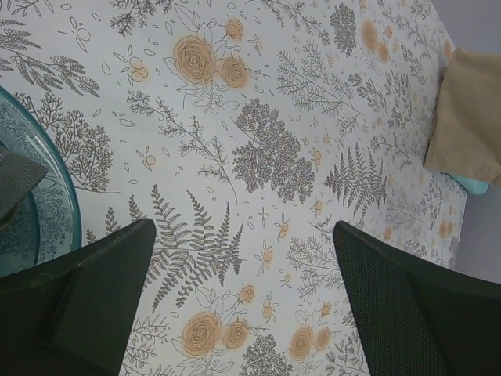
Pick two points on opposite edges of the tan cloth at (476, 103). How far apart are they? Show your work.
Physical size ≈ 20.4 cm
Edge pixels: (462, 175), (487, 54)
Size in pixels = √((487 - 462)² + (175 - 54)²) = 124 px
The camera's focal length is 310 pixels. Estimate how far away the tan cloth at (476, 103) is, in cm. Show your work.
Depth = focal length × physical size / size in pixels = 310 × 20.4 / 124 = 51.0 cm
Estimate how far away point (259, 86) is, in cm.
30.0
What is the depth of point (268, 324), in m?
0.32
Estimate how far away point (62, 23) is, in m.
0.20
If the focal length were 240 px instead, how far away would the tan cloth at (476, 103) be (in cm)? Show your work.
Depth = focal length × physical size / size in pixels = 240 × 20.4 / 124 = 39.5 cm
